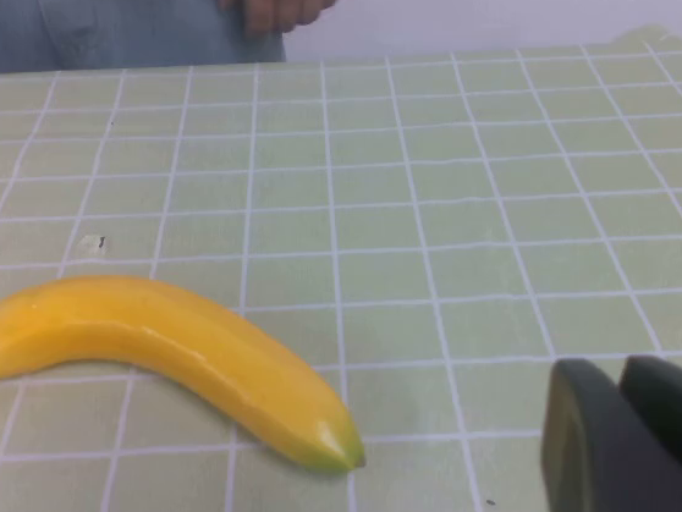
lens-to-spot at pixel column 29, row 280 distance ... 39.1 centimetres
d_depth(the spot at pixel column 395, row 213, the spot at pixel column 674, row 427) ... 33.7 centimetres
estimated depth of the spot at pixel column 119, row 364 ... 34.6 centimetres
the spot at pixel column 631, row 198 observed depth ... 43.8 centimetres
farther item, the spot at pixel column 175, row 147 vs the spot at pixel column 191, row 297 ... the spot at pixel column 175, row 147
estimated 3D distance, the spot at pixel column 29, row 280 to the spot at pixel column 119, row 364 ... 8.4 centimetres
